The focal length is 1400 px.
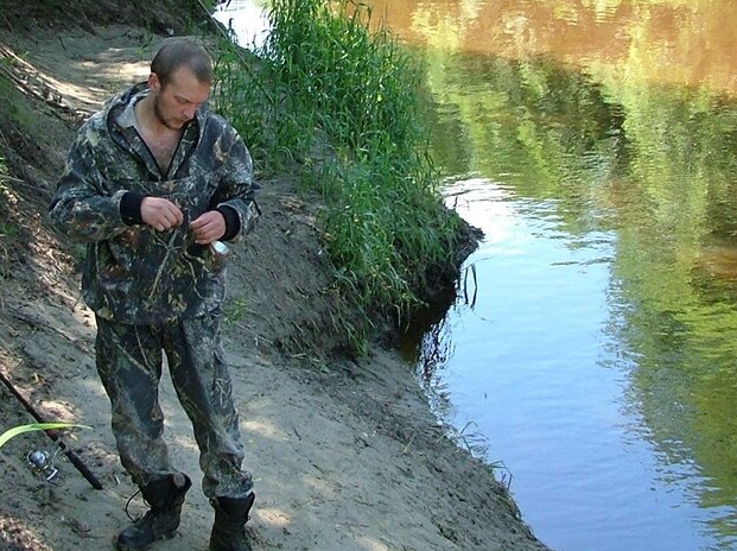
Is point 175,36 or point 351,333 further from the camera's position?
point 175,36

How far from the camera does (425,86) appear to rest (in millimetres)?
14240

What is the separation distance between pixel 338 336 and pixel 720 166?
5427mm

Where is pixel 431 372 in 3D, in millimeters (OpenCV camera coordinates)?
(373, 575, 8380)

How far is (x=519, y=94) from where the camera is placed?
1437 centimetres

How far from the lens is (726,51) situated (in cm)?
1644

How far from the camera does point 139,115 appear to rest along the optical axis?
4.23 meters

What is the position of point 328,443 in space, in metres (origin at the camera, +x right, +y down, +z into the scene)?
(-0.18, 0.74, 6.20)

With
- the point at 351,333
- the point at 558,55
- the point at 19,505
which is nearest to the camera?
the point at 19,505

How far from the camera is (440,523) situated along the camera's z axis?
596 cm

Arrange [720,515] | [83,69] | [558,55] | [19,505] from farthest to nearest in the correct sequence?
[558,55] > [83,69] > [720,515] > [19,505]

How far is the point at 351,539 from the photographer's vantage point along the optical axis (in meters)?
5.28

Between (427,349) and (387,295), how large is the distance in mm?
452

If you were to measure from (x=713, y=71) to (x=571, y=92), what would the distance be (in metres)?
1.98

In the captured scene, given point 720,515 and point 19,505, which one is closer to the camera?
point 19,505

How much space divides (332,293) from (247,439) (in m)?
2.31

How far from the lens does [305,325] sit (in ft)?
25.2

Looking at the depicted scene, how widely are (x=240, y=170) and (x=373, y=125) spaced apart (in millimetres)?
5446

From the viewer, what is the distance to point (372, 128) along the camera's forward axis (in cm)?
966

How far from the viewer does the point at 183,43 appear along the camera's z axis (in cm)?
413

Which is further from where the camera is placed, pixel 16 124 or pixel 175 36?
pixel 175 36

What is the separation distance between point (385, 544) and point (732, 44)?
500 inches

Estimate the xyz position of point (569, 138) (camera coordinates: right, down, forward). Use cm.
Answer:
(183, -125, 1287)
